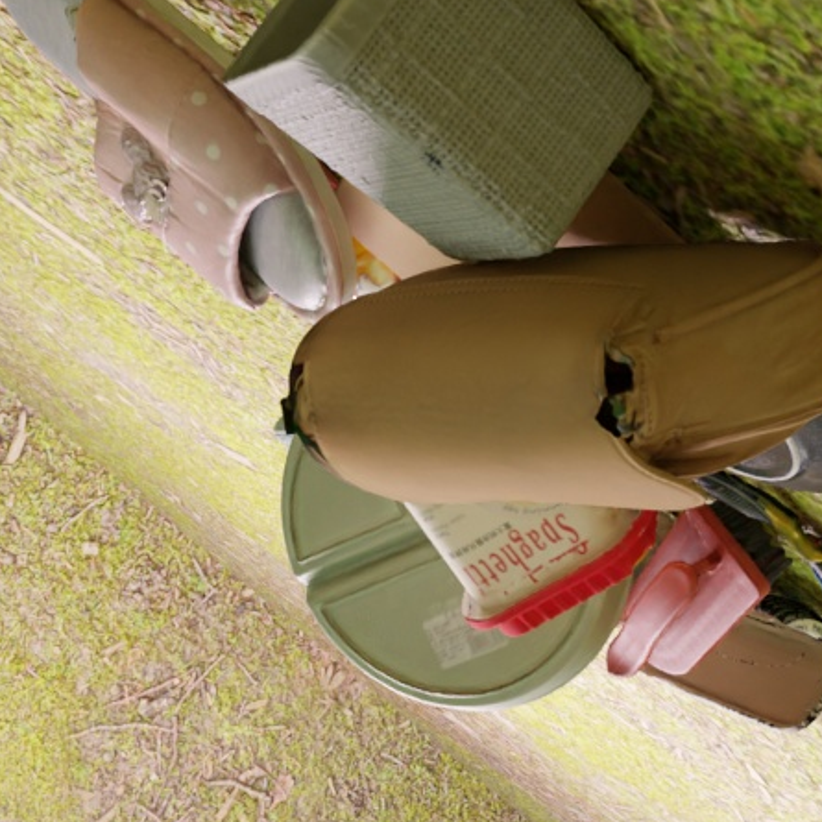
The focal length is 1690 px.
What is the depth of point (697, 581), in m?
0.919
